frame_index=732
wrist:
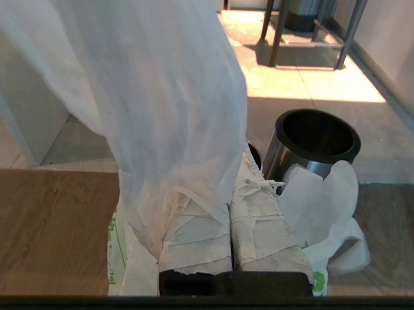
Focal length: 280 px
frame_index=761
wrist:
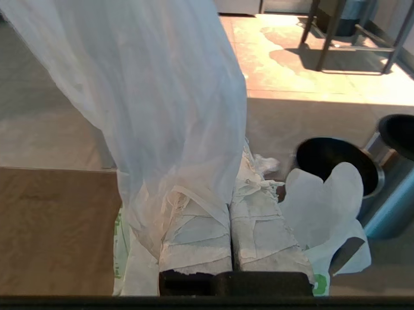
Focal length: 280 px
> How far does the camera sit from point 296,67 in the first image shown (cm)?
164.2
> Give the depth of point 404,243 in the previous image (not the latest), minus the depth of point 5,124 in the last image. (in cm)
-26.6
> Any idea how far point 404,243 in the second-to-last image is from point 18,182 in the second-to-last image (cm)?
126.7
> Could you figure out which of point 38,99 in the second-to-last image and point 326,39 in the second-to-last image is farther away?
point 326,39 in the second-to-last image
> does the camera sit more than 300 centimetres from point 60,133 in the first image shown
nope
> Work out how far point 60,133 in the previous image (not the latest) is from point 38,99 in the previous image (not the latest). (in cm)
19.0
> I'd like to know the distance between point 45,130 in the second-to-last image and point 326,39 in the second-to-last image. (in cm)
187.1
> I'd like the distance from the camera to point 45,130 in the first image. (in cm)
101.2
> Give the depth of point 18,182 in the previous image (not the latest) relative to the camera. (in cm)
92.3
